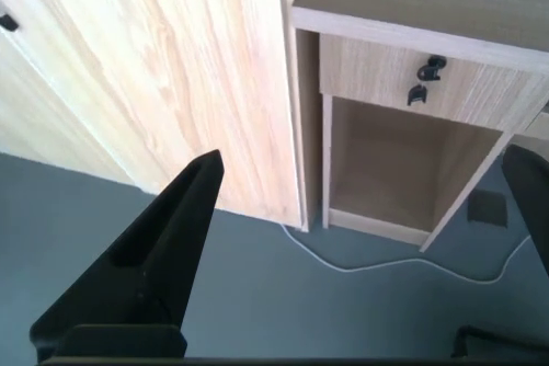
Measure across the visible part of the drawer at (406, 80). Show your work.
Physical span ≈ 28.8 cm
Endpoints: (320, 64), (542, 106)
Span in the image = √((542 - 320)² + (106 - 64)²) = 226 px
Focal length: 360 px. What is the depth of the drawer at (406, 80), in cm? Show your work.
Depth = focal length × physical span / span in the image = 360 × 28.8 / 226 = 45.9 cm
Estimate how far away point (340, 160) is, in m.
0.852
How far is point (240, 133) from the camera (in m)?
0.611
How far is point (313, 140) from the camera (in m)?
0.693
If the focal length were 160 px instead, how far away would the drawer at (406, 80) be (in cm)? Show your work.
Depth = focal length × physical span / span in the image = 160 × 28.8 / 226 = 20.4 cm
